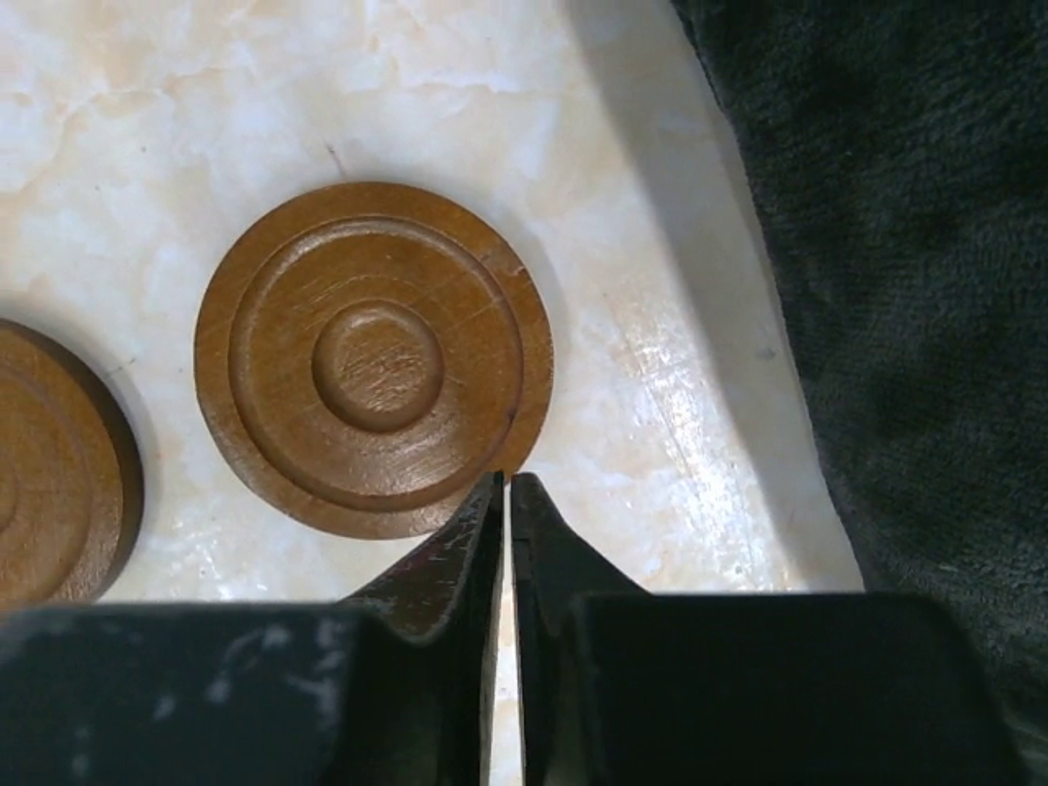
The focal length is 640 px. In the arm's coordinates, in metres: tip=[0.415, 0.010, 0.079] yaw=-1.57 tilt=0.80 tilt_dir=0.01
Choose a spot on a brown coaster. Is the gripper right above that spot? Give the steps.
Brown coaster: pixel (377, 351)
Spot straight below the gripper: (511, 451)
Gap right in the picture ≈ -0.041 m
Gap up in the picture ≈ 0.031 m
Picture right, in the arm's axes = (cos(yaw), sin(yaw)) = (cos(-1.57), sin(-1.57)) = (0.001, -1.000)
Picture up, in the arm's axes = (-sin(yaw), cos(yaw)) = (1.000, 0.001)
Move = gap right * picture right + gap up * picture up = -0.041 * (0.001, -1.000) + 0.031 * (1.000, 0.001) = (0.031, 0.041) m
Target = tip + move = (0.415, 0.010) + (0.031, 0.041) = (0.446, 0.051) m
Distance to move = sqrt(0.031^2 + 0.041^2) = 0.051 m
Lined up (within 0.02 m)? 0.051 >= 0.02, so no
